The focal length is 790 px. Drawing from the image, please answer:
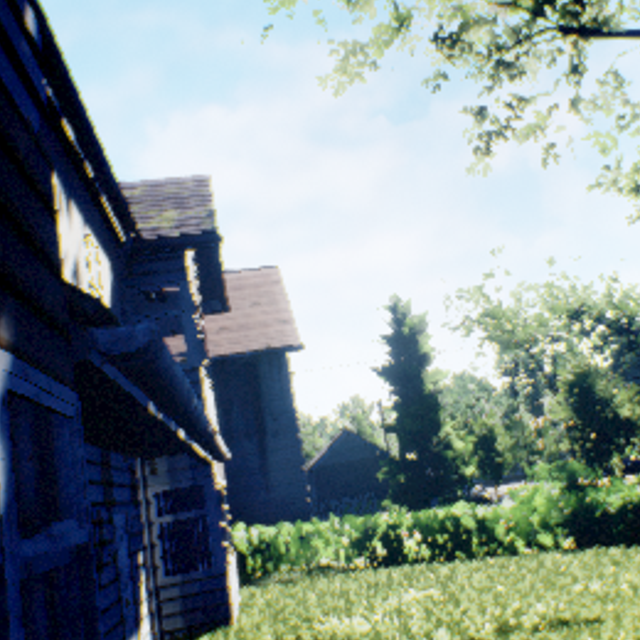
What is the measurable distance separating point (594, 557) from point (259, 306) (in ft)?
51.1

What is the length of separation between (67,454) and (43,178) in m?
1.05

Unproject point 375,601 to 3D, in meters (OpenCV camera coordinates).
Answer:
(1.12, 5.46, 15.25)

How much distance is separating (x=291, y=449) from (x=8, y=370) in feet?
81.5

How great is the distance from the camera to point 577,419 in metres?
34.1

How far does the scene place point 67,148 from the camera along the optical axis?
10300mm

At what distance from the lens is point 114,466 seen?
10.8 meters

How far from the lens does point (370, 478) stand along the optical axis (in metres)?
54.4

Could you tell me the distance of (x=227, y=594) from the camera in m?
13.3

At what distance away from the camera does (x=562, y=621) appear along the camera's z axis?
1087 cm

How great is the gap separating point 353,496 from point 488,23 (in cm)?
3970

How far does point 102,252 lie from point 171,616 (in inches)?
237

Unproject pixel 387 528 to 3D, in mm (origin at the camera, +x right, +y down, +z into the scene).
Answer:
(2010, 5972, 22541)

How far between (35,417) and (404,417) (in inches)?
1849

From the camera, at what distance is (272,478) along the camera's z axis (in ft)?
86.9

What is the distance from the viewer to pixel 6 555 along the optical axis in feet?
6.63

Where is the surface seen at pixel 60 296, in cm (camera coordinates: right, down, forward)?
(-98, -9, 313)

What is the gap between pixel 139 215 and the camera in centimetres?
1513
